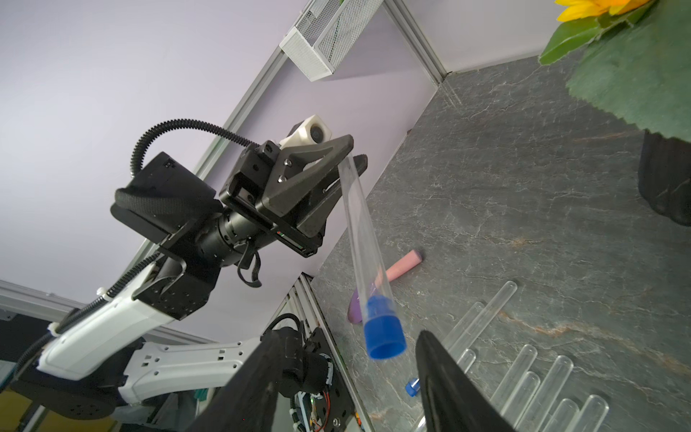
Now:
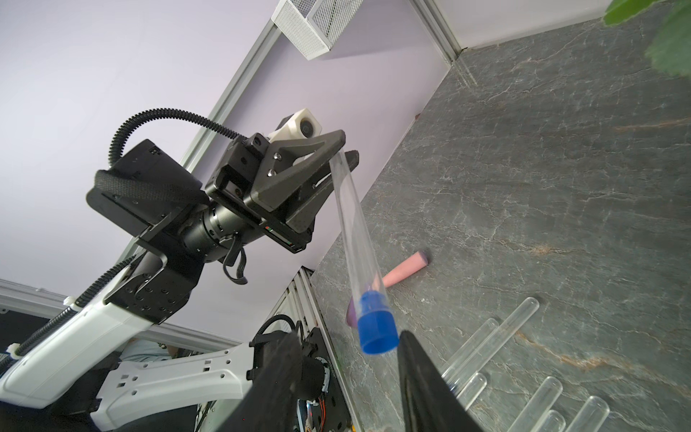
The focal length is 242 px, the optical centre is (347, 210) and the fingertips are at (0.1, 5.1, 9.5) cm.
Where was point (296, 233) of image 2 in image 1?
[306, 237]
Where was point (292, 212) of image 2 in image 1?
[302, 217]
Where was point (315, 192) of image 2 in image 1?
[325, 196]
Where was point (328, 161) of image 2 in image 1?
[337, 166]
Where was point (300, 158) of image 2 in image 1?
[310, 163]
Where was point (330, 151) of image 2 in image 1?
[339, 155]
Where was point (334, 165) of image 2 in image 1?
[343, 170]
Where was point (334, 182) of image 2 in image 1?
[342, 186]
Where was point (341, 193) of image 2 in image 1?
[349, 197]
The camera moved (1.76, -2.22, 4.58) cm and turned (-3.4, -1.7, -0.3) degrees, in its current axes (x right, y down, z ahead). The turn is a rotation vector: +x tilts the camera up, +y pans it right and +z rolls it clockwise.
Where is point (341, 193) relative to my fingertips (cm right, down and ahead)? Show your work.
Match in image 1: (349, 197)
Lens distortion: small, but non-square pixels can throw off triangulation
Estimated depth ~ 15.1 cm
Right of the camera = (x - centre x) * depth / focal length = (341 - 347) * 15.1 / 242 = -0.4 cm
Down from the camera = (y - centre y) * depth / focal length = (193 - 210) * 15.1 / 242 = -1.1 cm
Offset = (right, down, depth) - fingertips = (-0.4, -1.1, 15.1) - (0.1, 5.1, 9.5) = (-0.5, -6.2, 5.6) cm
If I closed now, would that point be between the fingertips? no
